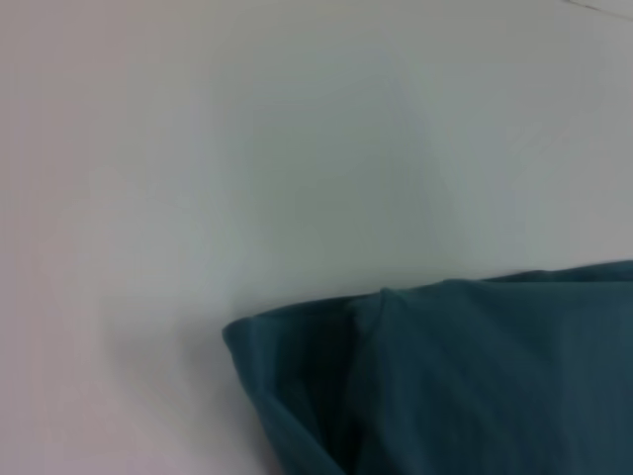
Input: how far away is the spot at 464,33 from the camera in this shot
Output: 364 mm.
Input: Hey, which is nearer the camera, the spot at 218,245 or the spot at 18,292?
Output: The spot at 18,292.
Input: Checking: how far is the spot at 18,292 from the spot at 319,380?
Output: 103 mm.
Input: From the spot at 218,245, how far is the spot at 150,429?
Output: 70 mm.
